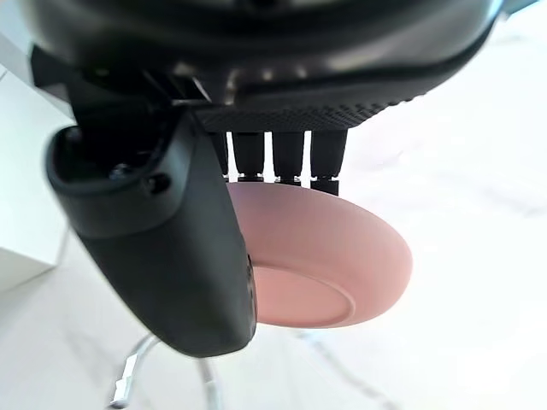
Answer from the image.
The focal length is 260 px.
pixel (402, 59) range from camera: 4.7cm
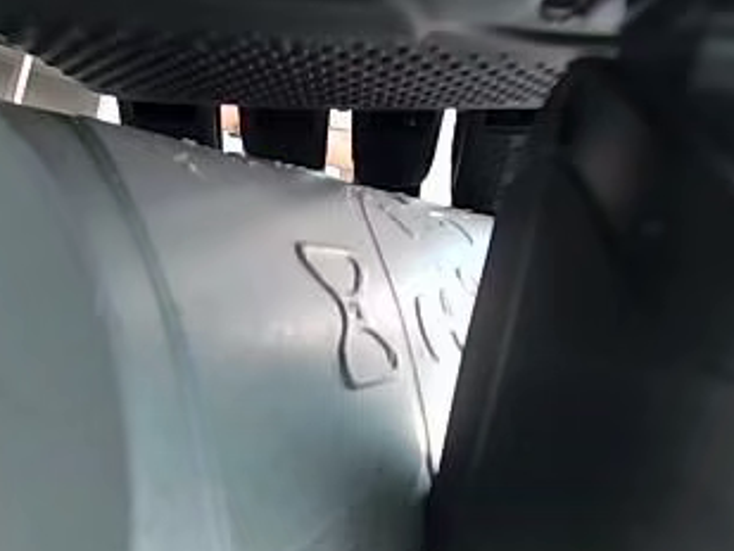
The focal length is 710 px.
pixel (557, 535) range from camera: 6.0cm
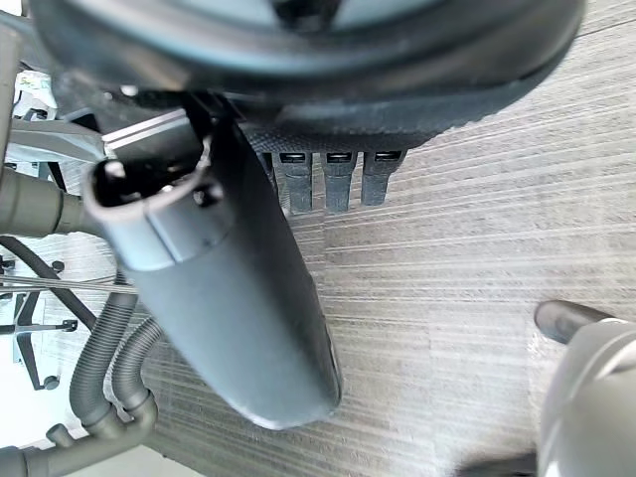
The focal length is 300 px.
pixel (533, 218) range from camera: 53.0cm
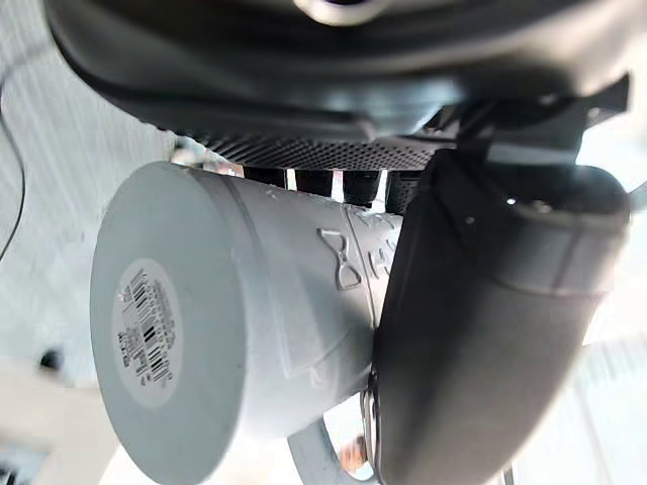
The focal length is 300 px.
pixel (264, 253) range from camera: 6.1cm
